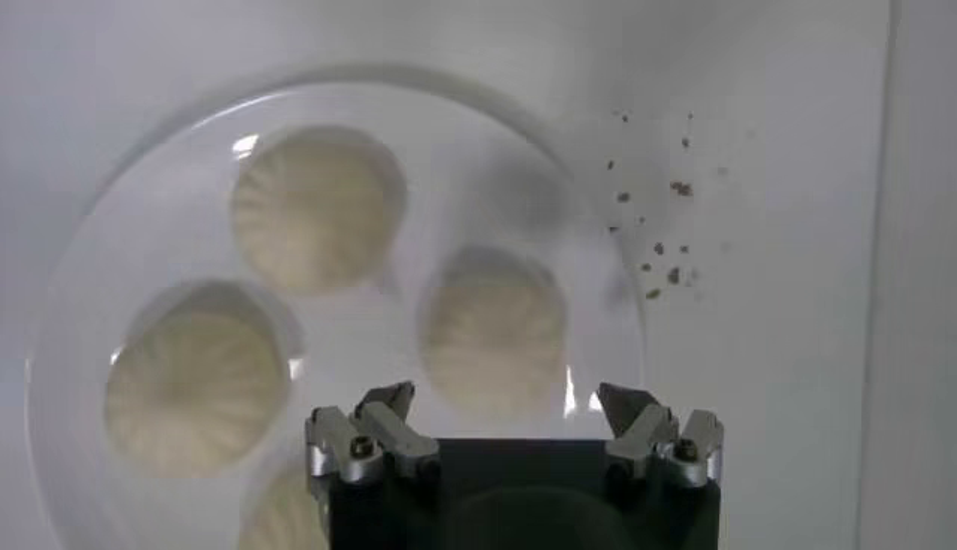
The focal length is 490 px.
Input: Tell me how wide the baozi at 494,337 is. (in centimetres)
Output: Close to 8.4 centimetres.
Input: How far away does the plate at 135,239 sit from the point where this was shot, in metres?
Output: Close to 0.250 metres.
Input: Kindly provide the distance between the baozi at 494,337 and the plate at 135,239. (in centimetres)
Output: Roughly 19.9 centimetres.
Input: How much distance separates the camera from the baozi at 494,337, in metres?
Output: Its depth is about 0.295 metres.
